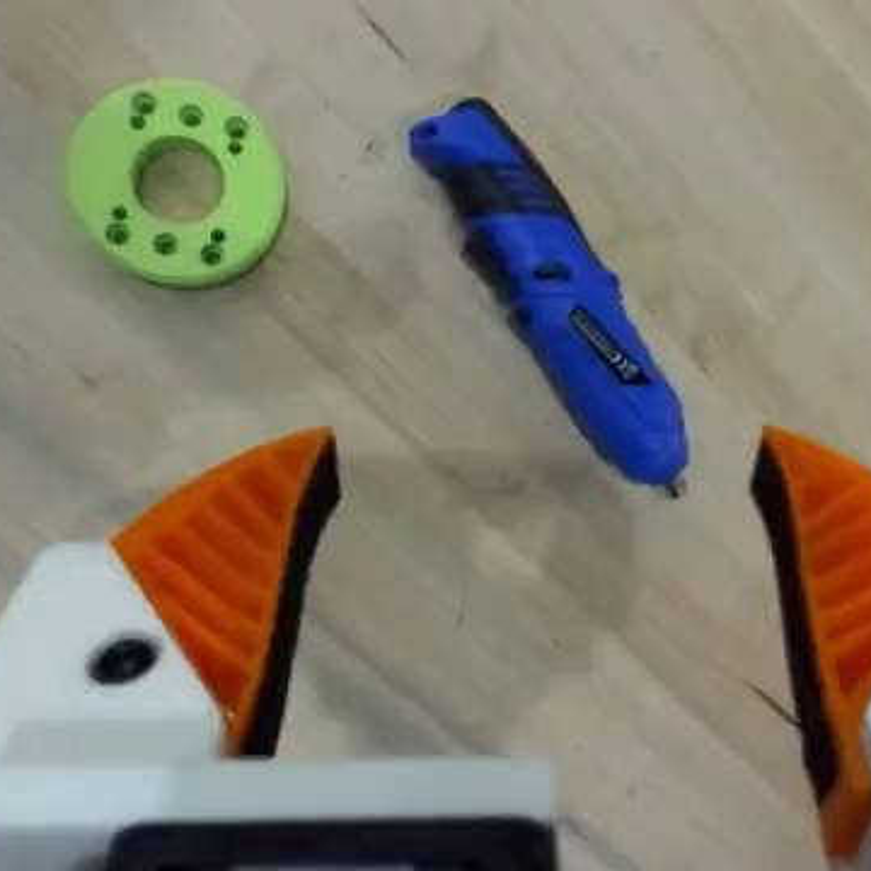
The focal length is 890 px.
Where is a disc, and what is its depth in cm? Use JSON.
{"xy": [172, 180], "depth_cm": 39.3}
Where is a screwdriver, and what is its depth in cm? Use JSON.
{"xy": [550, 293], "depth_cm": 40.4}
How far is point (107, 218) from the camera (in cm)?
37.1
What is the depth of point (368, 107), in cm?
42.0
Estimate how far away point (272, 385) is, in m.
0.41
